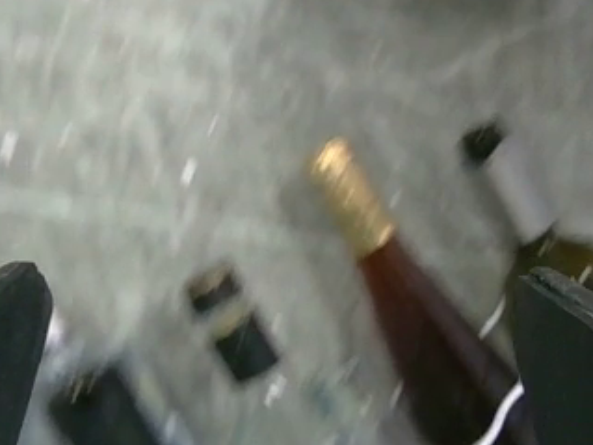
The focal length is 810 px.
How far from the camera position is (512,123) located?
53.7 cm

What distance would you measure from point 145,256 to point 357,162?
141 mm

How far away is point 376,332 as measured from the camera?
1.584 feet

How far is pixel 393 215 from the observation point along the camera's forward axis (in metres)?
0.495

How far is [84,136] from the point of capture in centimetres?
42.4

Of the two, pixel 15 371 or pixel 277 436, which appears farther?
pixel 277 436

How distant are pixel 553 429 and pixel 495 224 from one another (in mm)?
409

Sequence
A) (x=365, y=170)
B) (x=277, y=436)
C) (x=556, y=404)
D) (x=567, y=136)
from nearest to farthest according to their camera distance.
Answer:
(x=556, y=404) < (x=277, y=436) < (x=365, y=170) < (x=567, y=136)

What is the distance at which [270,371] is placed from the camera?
0.393m

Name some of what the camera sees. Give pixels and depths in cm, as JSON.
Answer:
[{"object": "gold-capped wine bottle", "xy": [396, 280], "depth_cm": 43.9}]

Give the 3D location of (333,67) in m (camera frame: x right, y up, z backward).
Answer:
(0.023, 0.094, -0.486)

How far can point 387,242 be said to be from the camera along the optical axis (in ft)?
1.437

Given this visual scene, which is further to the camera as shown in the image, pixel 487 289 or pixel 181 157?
pixel 487 289

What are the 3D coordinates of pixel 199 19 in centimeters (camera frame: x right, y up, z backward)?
(-5.5, 11.5, -45.5)

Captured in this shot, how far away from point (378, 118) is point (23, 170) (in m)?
0.211

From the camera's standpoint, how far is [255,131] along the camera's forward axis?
1.520 feet

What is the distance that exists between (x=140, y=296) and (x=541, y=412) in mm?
322

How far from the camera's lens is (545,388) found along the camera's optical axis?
0.130m
